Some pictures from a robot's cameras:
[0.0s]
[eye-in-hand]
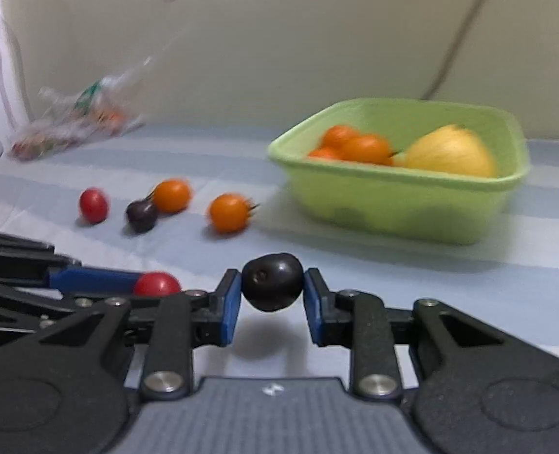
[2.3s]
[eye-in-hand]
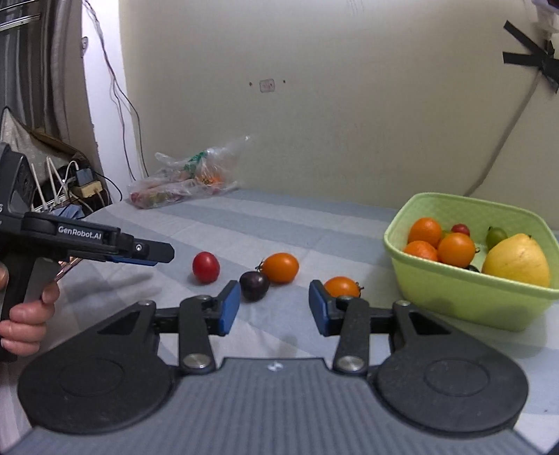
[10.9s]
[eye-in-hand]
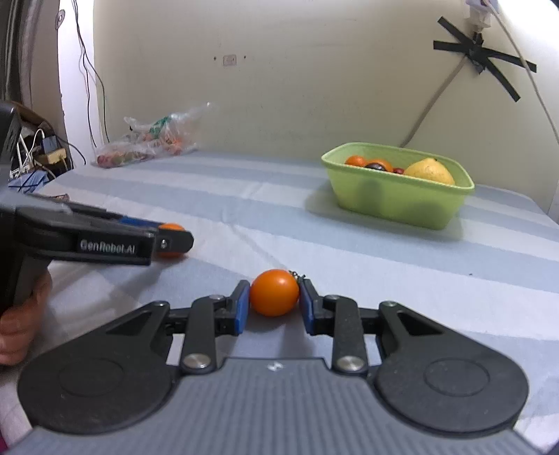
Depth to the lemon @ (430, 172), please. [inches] Maybe 9.0 inches.
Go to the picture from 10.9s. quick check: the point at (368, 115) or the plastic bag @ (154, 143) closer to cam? The point at (368, 115) is nearer the lens.
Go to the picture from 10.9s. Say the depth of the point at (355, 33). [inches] Estimated at 14.6 inches.
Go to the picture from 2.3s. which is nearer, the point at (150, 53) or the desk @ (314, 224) The desk @ (314, 224), by the look of it.
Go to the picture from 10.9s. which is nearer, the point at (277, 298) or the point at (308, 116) Should be the point at (277, 298).
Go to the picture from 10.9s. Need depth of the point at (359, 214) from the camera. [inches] Somewhere near 11.0 inches.
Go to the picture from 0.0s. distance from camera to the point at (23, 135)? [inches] It's roughly 22.8 inches from the lens.
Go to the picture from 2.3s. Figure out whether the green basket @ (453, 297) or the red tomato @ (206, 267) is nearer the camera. The green basket sits closer.
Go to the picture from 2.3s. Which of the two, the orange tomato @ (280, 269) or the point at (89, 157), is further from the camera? The point at (89, 157) lies farther out.
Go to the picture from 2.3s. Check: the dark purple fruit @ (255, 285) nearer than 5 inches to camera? No
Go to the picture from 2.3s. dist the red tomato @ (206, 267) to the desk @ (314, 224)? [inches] The distance is about 6.9 inches.
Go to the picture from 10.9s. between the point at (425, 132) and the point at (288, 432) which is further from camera That's the point at (425, 132).
